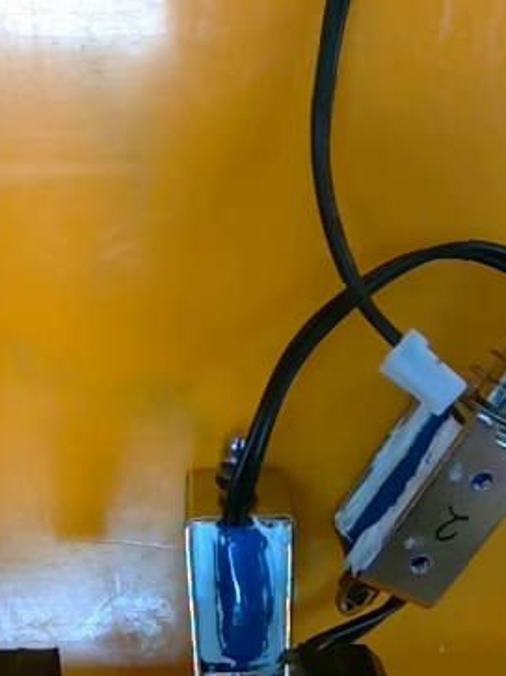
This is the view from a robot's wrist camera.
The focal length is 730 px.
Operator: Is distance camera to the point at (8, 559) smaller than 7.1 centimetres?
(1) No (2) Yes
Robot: (1)
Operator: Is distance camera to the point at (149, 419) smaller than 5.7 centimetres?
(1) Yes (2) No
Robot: (2)
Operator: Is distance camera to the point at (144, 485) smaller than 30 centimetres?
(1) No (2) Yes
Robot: (2)
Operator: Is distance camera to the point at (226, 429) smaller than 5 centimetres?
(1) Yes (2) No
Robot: (2)
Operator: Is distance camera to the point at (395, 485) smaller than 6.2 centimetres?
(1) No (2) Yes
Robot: (1)
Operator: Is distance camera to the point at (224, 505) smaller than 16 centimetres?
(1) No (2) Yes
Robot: (2)
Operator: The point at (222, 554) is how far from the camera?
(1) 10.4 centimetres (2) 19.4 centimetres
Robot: (1)
